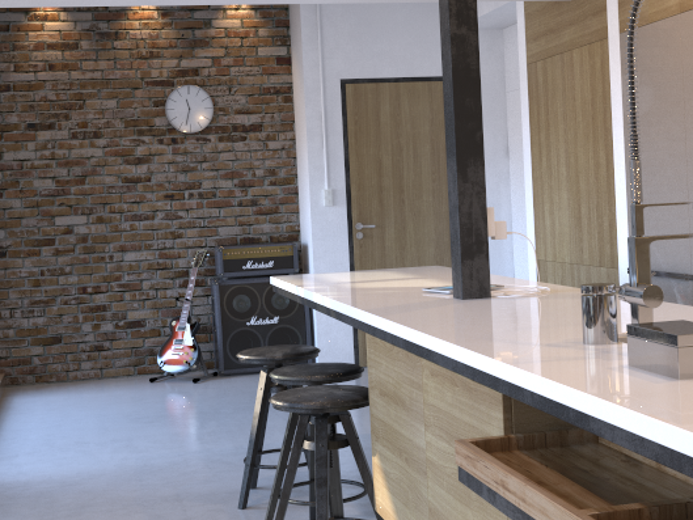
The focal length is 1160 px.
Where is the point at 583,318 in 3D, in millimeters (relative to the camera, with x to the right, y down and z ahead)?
(524, 130, 2571)

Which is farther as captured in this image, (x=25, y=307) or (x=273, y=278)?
(x=25, y=307)

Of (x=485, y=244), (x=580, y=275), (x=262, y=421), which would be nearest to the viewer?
(x=485, y=244)

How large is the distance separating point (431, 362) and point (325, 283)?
1.92m

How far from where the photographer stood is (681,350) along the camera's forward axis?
2046mm

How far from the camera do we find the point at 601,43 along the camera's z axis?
584 centimetres

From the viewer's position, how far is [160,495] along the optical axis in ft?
16.7

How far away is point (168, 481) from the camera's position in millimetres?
5364

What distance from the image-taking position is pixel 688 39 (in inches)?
197

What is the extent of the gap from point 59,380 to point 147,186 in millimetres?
1566

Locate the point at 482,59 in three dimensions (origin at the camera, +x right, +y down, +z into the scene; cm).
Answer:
(103, -151, 871)

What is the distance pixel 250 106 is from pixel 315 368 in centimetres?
480

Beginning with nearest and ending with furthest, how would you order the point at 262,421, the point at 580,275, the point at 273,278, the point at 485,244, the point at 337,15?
the point at 485,244 → the point at 262,421 → the point at 273,278 → the point at 580,275 → the point at 337,15

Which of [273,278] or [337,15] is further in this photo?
[337,15]

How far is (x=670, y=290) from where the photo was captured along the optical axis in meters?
5.32

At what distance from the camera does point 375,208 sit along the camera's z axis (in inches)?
337

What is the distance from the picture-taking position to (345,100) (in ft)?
27.9

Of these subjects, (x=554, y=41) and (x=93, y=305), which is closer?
(x=554, y=41)

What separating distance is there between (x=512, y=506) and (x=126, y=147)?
22.8 ft

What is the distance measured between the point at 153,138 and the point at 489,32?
2.65 metres

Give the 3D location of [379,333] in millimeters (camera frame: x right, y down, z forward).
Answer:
(97, 215, 3430)

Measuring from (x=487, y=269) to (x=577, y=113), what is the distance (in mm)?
2656

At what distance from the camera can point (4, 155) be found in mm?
8444
